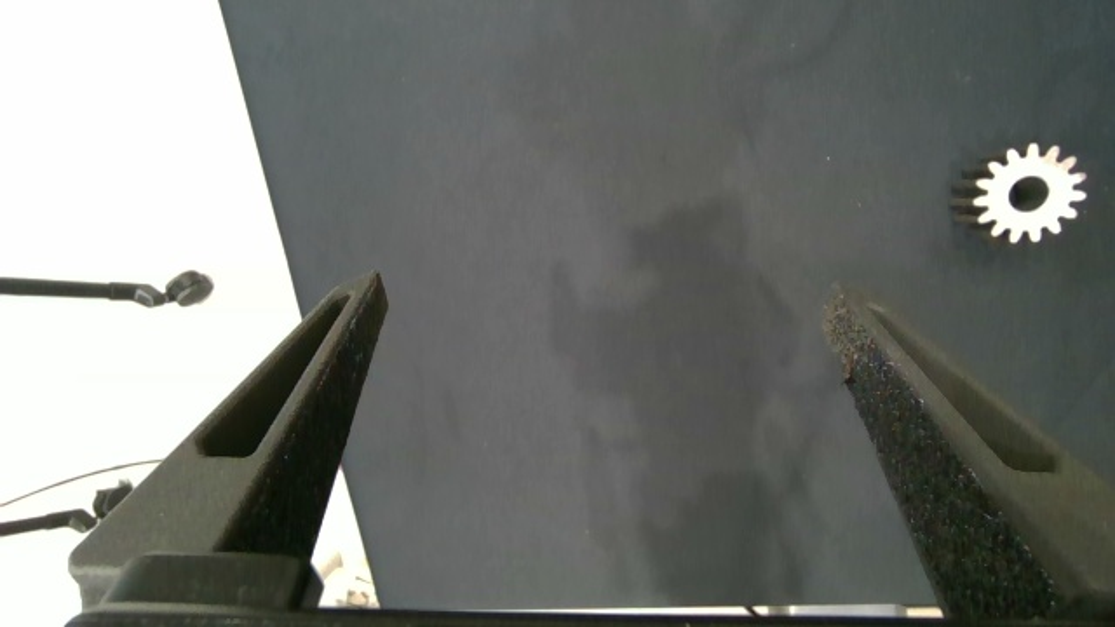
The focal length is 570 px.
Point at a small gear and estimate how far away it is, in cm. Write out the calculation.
Pixel: (1016, 194)
Opposite edges: (1002, 159), (1041, 236)
Size in the image = √((1041 - 1002)² + (236 - 159)²) = 86 px
Physical size ≈ 3.8 cm
Depth = focal length × physical size / size in the image = 570 × 3.8 / 86 = 25.2 cm
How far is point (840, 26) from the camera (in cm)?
27.0
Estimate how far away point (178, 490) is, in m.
0.07
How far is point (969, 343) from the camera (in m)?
0.28
